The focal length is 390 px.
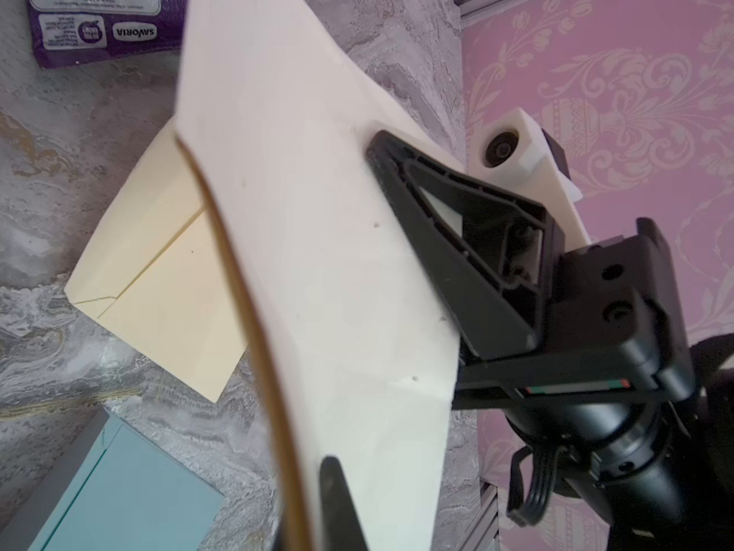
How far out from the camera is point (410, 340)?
0.442 feet

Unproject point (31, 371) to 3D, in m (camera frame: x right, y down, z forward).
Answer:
(-0.165, 0.044, 0.172)

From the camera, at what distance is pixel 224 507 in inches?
10.41

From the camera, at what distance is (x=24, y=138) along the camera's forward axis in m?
0.17

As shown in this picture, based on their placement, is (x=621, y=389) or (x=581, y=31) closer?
(x=621, y=389)

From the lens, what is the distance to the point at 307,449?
0.09m

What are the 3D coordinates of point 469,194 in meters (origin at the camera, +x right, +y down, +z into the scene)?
(0.037, -0.029, 0.151)

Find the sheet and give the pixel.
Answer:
(310, 204)

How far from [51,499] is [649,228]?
0.901 ft

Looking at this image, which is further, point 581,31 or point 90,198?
point 581,31

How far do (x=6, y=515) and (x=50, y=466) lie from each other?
0.91 inches

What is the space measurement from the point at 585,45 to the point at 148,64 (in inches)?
22.12

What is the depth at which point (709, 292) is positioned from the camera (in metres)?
0.52

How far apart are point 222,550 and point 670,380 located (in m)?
0.28

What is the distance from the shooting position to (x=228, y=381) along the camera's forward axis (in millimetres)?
264

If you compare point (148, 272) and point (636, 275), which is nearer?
point (636, 275)

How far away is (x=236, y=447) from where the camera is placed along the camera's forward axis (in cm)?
27.1

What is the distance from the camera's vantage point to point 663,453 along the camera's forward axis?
0.16 metres
